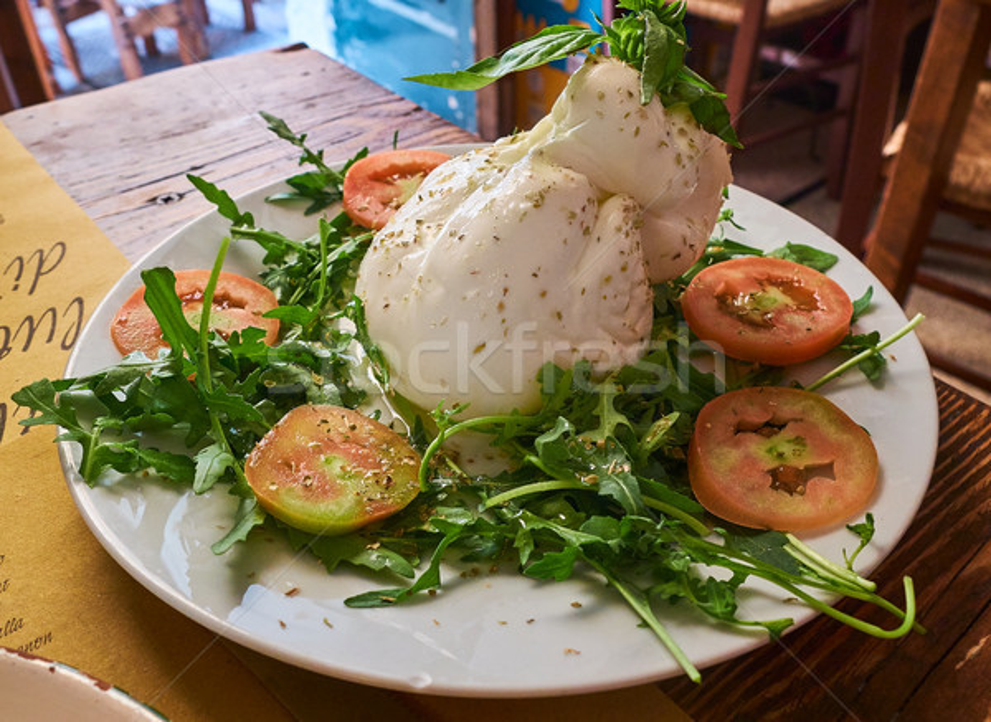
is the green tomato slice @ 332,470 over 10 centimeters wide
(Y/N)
N
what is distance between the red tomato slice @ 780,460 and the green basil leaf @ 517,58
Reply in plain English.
Around 14.9 centimeters.
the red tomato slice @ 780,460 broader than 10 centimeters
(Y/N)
N
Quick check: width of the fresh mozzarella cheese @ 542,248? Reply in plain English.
Somewhere near 8.7 centimeters.
